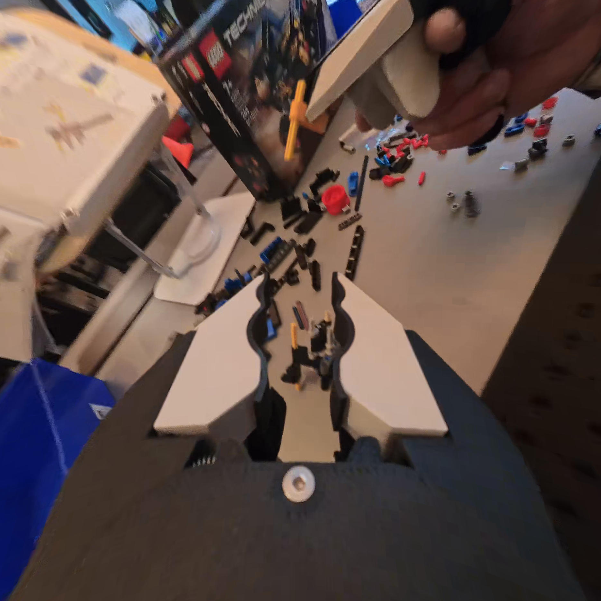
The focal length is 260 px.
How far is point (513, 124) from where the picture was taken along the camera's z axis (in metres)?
0.26

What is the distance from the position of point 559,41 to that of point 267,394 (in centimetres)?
31.9

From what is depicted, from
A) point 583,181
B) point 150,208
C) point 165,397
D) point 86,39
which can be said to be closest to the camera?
point 165,397

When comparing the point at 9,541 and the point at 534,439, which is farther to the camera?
the point at 9,541

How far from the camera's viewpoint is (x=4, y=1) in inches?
149.36

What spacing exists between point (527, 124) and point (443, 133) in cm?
13.3

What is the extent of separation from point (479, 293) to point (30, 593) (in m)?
0.26

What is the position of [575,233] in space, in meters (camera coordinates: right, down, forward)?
(0.191, -0.047, 0.181)

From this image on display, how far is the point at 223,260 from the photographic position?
1.358 feet

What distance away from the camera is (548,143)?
9.32 inches

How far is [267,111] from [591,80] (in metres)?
0.30

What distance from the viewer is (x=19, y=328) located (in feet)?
0.96

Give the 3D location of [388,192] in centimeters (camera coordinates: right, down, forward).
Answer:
(10.3, -12.8, 30.8)

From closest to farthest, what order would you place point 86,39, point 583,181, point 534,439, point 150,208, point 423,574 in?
point 423,574 < point 534,439 < point 583,181 < point 86,39 < point 150,208

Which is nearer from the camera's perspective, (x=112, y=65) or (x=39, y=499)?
(x=112, y=65)

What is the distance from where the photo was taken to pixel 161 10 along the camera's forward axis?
3.51m

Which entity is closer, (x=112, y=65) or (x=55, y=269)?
(x=55, y=269)

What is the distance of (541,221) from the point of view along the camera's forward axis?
21.0 cm

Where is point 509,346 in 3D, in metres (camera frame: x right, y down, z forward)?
(0.141, 0.031, 0.175)

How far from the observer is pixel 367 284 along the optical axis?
267 millimetres

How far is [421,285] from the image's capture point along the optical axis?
23.6cm

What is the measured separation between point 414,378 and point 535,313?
15.7 centimetres

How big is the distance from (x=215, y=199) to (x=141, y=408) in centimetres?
54.9
